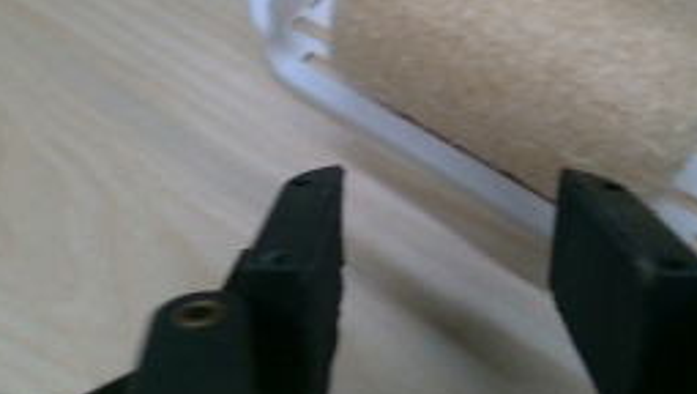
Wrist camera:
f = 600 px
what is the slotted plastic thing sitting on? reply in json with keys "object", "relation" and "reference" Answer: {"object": "white slotted plastic item", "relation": "on", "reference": "light wood-grain surface"}
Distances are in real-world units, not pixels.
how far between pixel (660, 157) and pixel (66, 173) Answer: about 139mm
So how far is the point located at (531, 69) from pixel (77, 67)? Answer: about 128mm
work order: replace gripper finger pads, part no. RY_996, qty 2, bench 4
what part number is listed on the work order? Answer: the part number is RY_996.
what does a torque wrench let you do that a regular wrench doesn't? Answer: it lets you tighten a bolt or nut to a specific torque.
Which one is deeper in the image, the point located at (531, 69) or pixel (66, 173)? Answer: pixel (66, 173)
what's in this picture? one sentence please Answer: two black gripper fingers are over a light wood-grain surface, near a white plastic item with slots that has something tan and speckled in it.
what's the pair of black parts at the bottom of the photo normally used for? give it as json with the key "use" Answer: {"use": "gripping and picking up objects"}
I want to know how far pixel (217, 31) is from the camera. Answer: about 175mm
